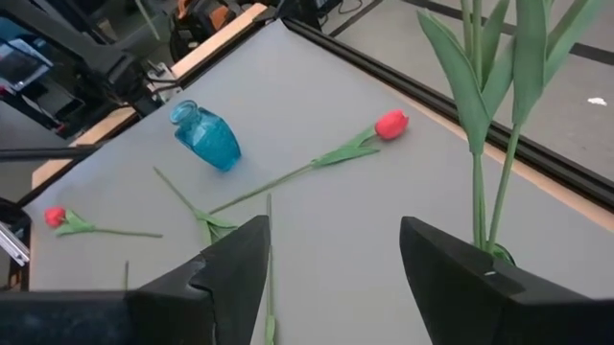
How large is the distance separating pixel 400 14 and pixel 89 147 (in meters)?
1.928

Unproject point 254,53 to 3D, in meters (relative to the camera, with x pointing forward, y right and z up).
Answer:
(0.704, -0.123, 0.276)

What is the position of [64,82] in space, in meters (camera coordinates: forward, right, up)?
(2.415, -1.917, 0.719)

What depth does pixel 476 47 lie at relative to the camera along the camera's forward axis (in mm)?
182

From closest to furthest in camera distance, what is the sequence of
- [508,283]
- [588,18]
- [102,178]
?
1. [508,283]
2. [588,18]
3. [102,178]

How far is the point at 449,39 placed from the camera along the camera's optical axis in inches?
7.20

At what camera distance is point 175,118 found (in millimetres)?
465

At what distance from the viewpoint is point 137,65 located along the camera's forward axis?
2.078ft

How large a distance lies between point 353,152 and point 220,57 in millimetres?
487

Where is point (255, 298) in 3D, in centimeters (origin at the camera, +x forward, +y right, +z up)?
(8.6, -1.5, -3.5)

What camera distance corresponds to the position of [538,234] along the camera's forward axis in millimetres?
326

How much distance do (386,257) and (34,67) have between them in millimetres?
2848

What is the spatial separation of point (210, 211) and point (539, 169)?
18.05 inches

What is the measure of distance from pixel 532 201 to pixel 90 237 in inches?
27.90

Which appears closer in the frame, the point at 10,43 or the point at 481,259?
the point at 481,259

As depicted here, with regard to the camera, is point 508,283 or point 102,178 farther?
point 102,178

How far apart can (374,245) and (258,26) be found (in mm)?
623

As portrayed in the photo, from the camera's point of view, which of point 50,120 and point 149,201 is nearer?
point 149,201

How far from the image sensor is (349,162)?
0.460 meters

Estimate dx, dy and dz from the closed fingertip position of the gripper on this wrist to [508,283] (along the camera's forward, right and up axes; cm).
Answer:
(-4.6, 3.0, -0.4)

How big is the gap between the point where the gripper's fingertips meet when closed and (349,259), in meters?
0.292

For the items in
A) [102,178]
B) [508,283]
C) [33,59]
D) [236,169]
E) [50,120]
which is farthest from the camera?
[50,120]

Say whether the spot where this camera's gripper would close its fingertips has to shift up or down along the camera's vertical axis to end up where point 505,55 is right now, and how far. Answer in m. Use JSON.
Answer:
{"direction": "up", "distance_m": 0.089}

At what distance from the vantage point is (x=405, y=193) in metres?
0.404

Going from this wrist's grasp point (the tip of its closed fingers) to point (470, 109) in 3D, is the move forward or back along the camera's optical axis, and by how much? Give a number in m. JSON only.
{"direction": "forward", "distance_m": 0.090}

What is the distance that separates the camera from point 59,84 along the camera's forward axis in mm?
2387

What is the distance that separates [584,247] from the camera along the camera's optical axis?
30.5 centimetres
